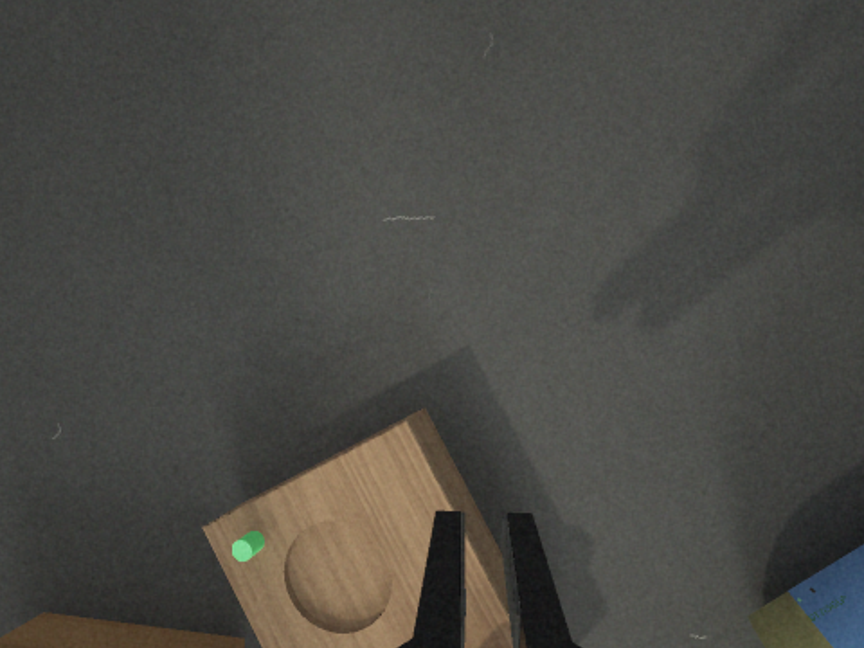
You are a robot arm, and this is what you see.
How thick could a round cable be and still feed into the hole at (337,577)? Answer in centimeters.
4.0 cm
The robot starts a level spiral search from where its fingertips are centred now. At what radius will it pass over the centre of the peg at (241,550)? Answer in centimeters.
9.2 cm
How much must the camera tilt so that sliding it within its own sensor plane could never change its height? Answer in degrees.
14 degrees
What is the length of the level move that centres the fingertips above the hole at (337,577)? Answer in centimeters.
6.7 cm
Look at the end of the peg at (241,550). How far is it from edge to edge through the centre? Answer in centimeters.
0.8 cm
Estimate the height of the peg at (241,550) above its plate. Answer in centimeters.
0.8 cm
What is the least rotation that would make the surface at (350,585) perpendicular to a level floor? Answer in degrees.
90 degrees
